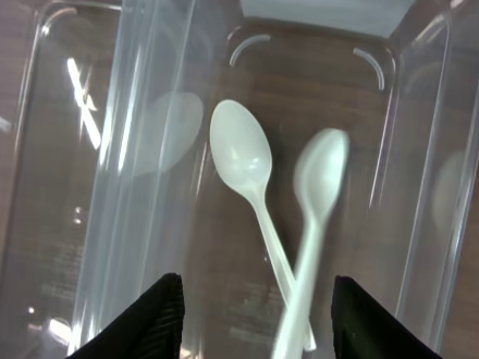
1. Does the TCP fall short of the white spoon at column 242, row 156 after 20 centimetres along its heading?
no
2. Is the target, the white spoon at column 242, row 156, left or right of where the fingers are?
left
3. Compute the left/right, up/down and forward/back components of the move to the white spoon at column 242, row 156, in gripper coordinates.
left 1.0 centimetres, down 2.0 centimetres and forward 13.7 centimetres
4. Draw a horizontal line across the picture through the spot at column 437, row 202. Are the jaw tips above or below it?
below
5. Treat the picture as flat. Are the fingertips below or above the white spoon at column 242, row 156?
below
